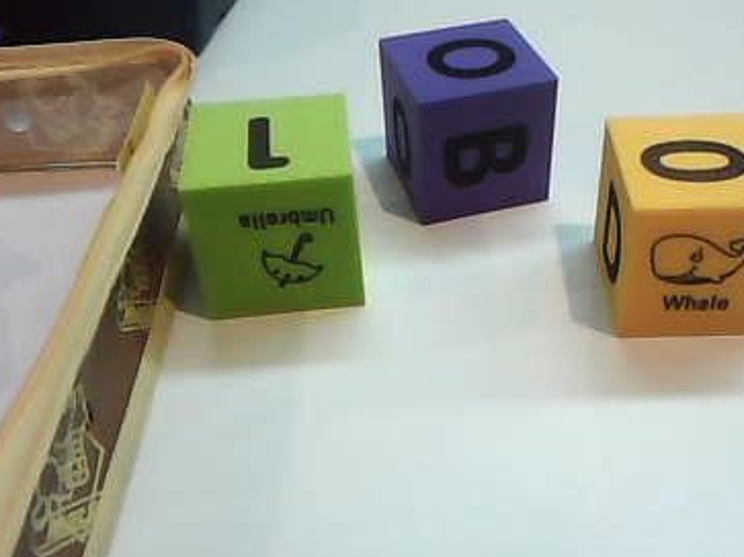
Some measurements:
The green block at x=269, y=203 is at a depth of 27 cm.
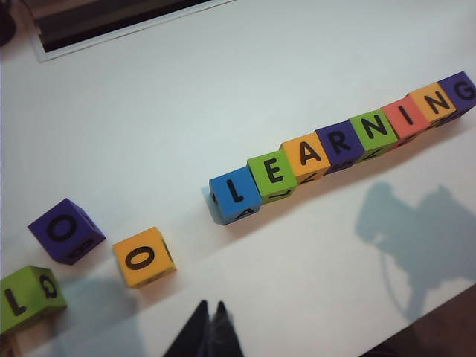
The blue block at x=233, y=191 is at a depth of 40 cm.
